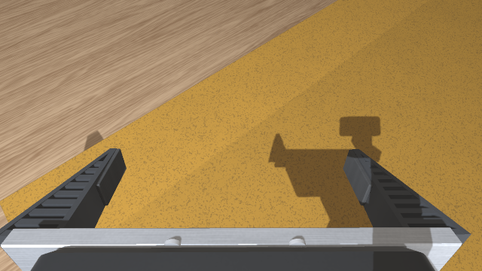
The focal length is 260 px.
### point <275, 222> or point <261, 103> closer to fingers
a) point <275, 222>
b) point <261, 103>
a) point <275, 222>

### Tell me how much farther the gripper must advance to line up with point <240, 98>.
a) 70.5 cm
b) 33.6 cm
b) 33.6 cm

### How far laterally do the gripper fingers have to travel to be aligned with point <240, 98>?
right by 0.6 cm

